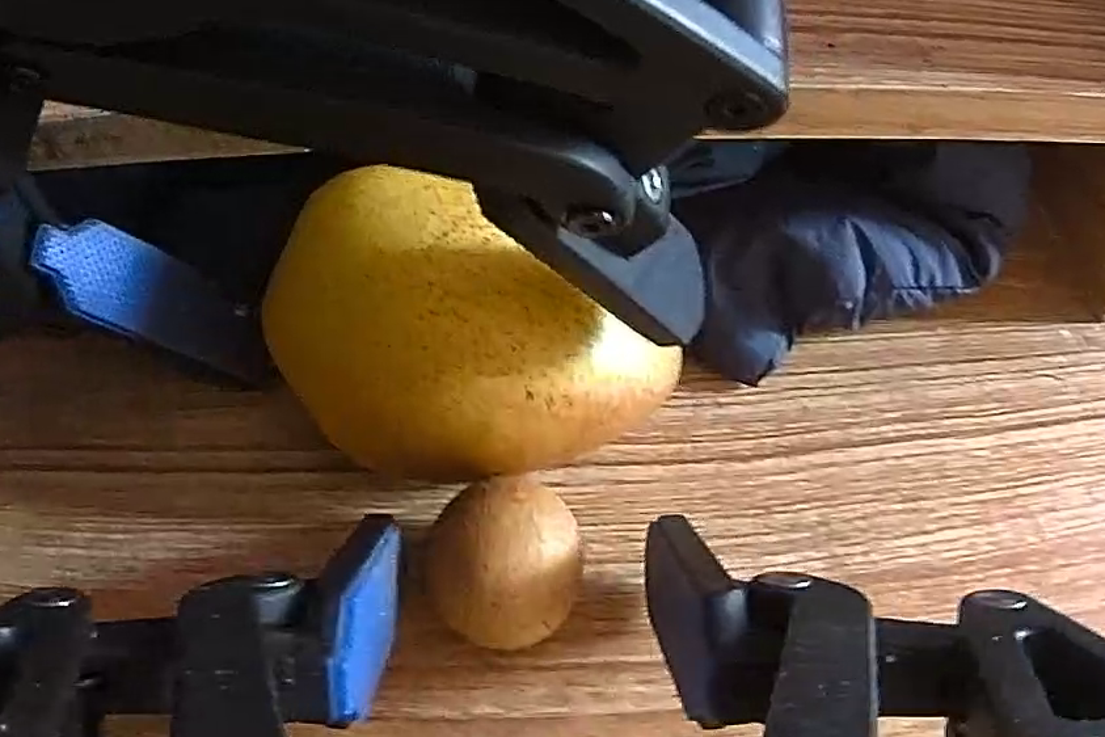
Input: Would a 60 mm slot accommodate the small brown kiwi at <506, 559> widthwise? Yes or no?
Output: yes
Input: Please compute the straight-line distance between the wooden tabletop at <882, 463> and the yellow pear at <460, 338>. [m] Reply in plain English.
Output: Taking depth into account, the wooden tabletop at <882, 463> and the yellow pear at <460, 338> are 0.09 m apart.
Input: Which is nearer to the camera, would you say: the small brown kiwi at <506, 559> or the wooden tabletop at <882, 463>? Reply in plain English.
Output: Of the small brown kiwi at <506, 559> and the wooden tabletop at <882, 463>, the lower depth value goes to the small brown kiwi.
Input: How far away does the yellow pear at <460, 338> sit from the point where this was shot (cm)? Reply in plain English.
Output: The yellow pear at <460, 338> has a depth from the camera of 15 cm.
